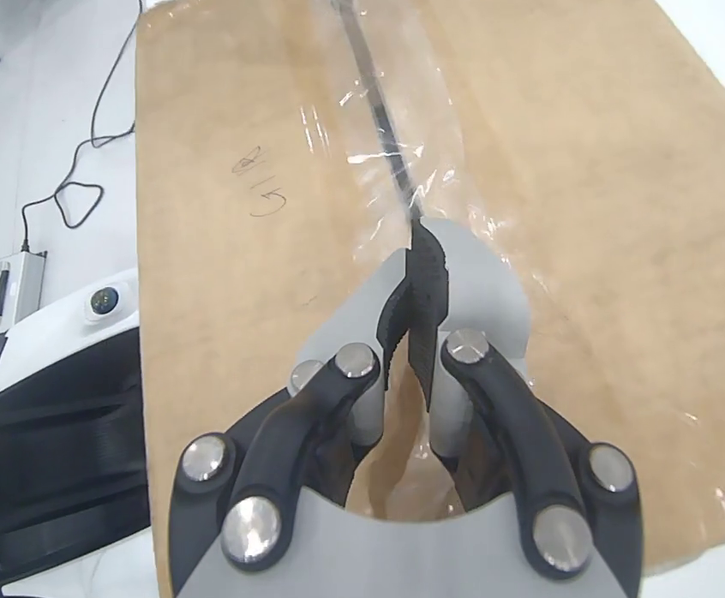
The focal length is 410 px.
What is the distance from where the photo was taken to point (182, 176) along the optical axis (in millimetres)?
194

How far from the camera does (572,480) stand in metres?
0.064

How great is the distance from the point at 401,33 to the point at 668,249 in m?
0.146

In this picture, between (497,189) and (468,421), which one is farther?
(497,189)

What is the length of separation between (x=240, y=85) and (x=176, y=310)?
110mm

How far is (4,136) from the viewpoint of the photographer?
1500 mm

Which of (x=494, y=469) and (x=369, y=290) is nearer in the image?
(x=494, y=469)

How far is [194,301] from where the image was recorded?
175mm

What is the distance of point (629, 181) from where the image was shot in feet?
0.417

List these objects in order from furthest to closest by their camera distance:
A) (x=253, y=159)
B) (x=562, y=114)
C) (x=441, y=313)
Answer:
(x=253, y=159)
(x=562, y=114)
(x=441, y=313)

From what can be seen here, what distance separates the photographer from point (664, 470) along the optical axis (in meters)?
0.107

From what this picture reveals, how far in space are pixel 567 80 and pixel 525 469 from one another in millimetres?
146

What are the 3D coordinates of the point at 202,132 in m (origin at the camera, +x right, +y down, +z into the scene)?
(-0.076, -0.079, 0.196)

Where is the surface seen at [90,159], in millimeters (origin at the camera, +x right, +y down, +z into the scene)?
(-855, -436, 1332)

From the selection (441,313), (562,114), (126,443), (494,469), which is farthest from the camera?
(126,443)

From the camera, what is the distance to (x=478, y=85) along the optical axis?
0.509 feet

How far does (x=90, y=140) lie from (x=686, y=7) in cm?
159.5

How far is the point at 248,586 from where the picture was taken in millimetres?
59

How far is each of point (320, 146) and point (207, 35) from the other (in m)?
0.108

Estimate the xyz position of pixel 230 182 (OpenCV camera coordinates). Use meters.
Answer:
(-0.058, -0.051, 0.184)

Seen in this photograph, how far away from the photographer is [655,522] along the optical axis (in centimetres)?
10.5

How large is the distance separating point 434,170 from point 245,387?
0.348 feet

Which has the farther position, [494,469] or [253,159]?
[253,159]
